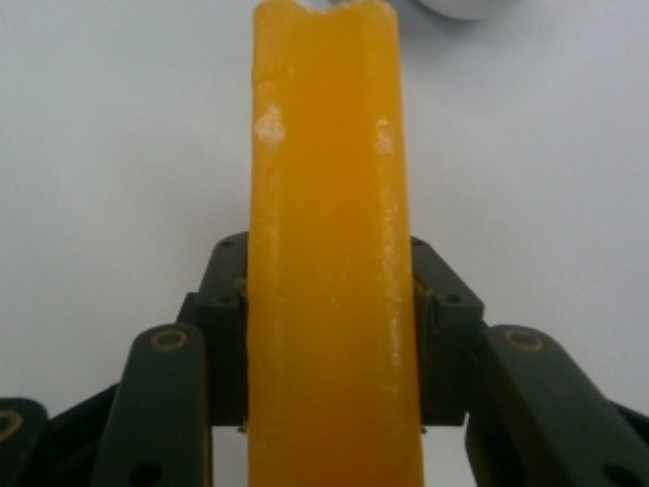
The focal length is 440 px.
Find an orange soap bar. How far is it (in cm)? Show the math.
Location: (333, 390)
Edge pixels: (250, 243), (408, 243)
Size in the image = 408 - 250 = 158 px
True size ~ 2.9 cm
Distance = focal length * true size / size in the image = 440 * 2.9 / 158 = 8.1 cm
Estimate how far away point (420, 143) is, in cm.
21.1
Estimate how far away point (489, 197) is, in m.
0.205
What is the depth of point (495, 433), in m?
0.067
